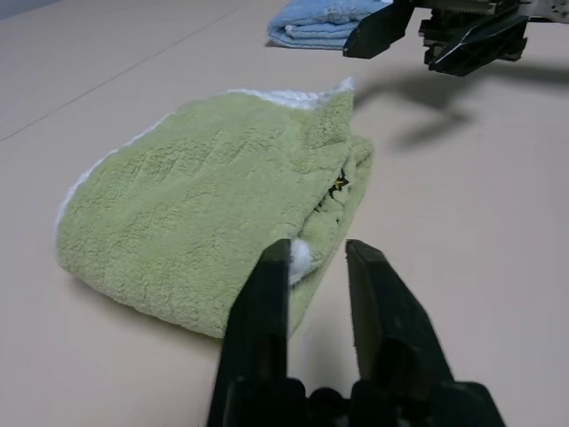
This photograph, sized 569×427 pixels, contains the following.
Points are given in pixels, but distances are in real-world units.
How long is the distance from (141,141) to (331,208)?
117 mm

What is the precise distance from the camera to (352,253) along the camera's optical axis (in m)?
0.114

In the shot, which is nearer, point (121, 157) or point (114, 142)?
point (121, 157)

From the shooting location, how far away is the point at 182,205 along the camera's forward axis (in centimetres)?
18.7

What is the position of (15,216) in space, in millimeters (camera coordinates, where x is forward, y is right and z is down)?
(277, -214, 1)

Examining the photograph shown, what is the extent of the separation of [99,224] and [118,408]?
8.8cm

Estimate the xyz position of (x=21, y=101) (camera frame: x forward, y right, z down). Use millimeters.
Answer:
(461, -347, -151)

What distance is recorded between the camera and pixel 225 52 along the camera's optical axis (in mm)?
505

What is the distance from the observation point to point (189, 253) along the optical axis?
17.1 centimetres

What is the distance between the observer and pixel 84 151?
1.121 ft

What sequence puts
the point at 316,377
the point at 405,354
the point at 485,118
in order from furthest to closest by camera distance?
1. the point at 485,118
2. the point at 316,377
3. the point at 405,354

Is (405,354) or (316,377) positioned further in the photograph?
(316,377)

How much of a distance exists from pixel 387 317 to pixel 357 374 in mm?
95

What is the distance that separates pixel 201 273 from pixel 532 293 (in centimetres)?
16.9

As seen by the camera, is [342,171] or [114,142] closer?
[342,171]

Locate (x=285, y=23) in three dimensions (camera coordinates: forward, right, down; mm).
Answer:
(467, 2, -257)

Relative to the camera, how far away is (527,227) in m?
0.211

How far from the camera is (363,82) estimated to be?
380mm

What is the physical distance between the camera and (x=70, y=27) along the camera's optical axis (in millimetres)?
742

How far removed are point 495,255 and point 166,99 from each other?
369mm

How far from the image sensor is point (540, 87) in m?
0.332

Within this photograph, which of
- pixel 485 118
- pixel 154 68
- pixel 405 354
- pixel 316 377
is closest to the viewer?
pixel 405 354

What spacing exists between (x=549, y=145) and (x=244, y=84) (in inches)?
12.09
